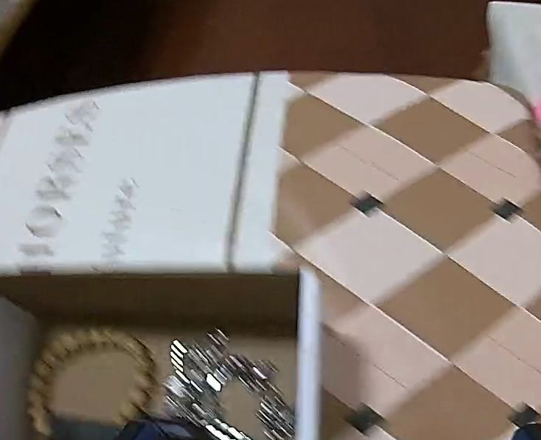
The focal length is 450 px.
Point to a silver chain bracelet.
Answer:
(255, 411)

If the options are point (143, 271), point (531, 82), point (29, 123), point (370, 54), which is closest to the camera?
point (143, 271)

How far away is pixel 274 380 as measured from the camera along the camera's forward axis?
0.705 ft

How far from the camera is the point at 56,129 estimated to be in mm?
332

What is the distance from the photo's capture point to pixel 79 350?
0.237 metres

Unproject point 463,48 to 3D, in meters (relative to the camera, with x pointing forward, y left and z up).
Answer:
(0.962, -0.440, 0.430)

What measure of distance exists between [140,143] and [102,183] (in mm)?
38

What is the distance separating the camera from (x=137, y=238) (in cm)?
27.0

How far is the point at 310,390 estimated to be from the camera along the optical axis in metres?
0.145

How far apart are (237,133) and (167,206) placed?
0.067 metres

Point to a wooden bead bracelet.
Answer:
(93, 349)

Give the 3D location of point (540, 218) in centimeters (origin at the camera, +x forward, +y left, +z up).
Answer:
(23.9, -16.1, 0.6)

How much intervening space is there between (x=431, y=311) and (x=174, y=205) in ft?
0.536

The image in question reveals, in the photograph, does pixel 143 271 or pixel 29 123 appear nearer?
pixel 143 271

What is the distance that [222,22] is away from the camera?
1092 mm

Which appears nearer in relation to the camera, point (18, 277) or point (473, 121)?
point (18, 277)

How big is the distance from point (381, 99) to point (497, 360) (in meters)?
0.185

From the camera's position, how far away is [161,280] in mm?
186

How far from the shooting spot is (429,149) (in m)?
0.273
